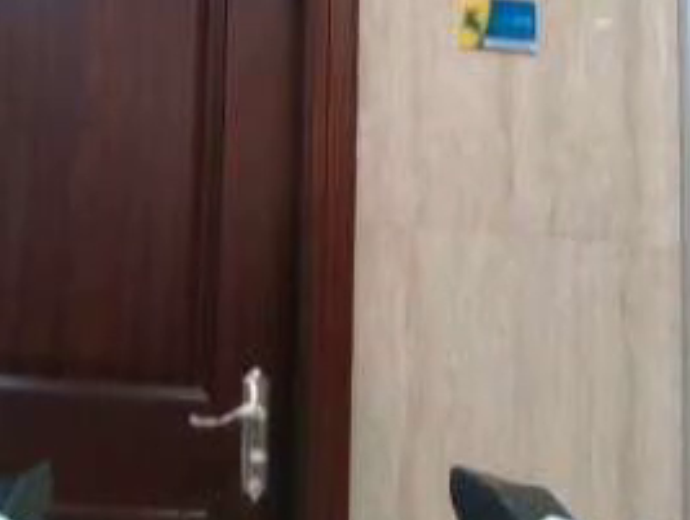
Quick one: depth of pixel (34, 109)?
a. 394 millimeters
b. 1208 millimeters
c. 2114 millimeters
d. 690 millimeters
b
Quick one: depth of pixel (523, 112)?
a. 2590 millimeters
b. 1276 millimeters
b
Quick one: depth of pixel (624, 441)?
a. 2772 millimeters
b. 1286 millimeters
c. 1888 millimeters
b
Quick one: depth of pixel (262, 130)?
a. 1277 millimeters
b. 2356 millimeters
a
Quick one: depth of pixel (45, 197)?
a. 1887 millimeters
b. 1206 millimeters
b
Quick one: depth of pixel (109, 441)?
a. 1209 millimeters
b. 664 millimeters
a
